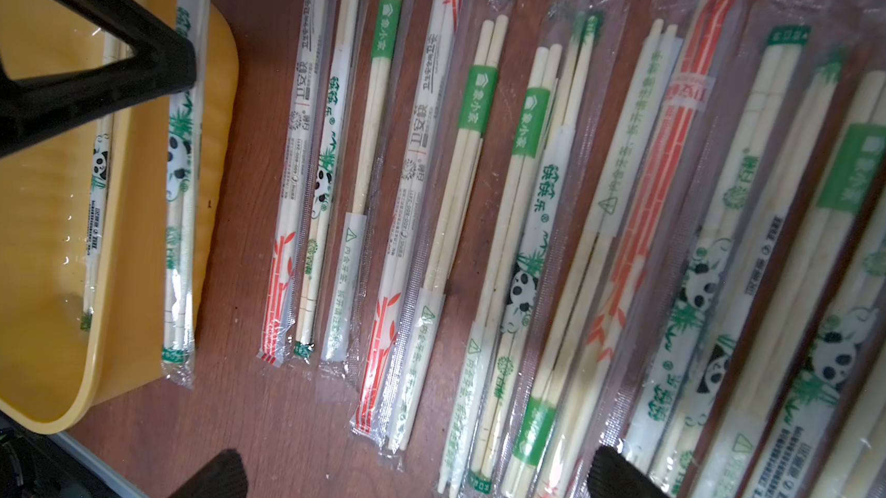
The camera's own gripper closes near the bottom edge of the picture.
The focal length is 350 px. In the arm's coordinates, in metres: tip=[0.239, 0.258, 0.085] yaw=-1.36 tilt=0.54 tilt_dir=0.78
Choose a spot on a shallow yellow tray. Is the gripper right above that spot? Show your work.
Shallow yellow tray: pixel (18, 289)
Going straight down, the gripper lands at: (471, 389)
Gap right in the picture ≈ -0.317 m
Gap up in the picture ≈ 0.035 m
Picture right, in the arm's axes = (cos(yaw), sin(yaw)) = (cos(-1.36), sin(-1.36)) = (0.209, -0.978)
Picture up, in the arm's axes = (-sin(yaw), cos(yaw)) = (0.978, 0.209)
Move = gap right * picture right + gap up * picture up = -0.317 * (0.209, -0.978) + 0.035 * (0.978, 0.209) = (-0.032, 0.317) m
Target = tip + move = (0.239, 0.258) + (-0.032, 0.317) = (0.207, 0.575) m
Length of the move = sqrt((-0.032)^2 + 0.317^2) = 0.319 m
Lined up (within 0.02 m)? 0.319 >= 0.02, so no
